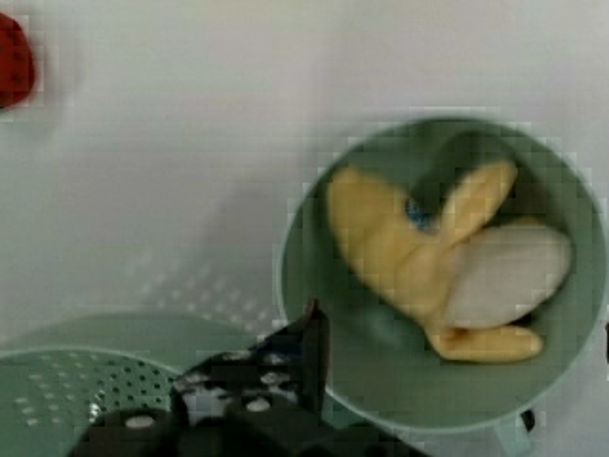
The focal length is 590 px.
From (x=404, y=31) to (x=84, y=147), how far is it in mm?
171

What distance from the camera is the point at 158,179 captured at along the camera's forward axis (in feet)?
0.984

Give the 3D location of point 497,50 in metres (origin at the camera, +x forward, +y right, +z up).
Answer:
(0.285, 0.096, 0.088)

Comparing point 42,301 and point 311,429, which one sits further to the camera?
point 42,301

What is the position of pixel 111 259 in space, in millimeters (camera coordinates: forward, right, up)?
(299, -95, -15)

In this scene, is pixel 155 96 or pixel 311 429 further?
pixel 155 96

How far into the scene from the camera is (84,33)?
0.310 m

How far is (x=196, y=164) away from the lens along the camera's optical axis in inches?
11.74

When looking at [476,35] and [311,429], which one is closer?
[311,429]

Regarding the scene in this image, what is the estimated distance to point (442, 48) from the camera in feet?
0.945

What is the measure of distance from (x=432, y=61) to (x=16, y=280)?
0.766 feet

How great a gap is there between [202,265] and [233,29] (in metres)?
0.121

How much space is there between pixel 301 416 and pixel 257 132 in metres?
0.213

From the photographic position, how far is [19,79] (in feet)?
0.999

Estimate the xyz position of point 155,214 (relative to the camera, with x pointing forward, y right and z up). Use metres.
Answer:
(0.299, -0.074, 0.007)

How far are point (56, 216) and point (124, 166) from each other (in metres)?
0.042

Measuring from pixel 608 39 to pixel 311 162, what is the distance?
0.519 feet

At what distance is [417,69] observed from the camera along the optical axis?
289 millimetres

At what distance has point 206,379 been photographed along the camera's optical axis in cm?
11.7

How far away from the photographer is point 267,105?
11.67 inches

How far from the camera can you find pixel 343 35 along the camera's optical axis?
0.295 m
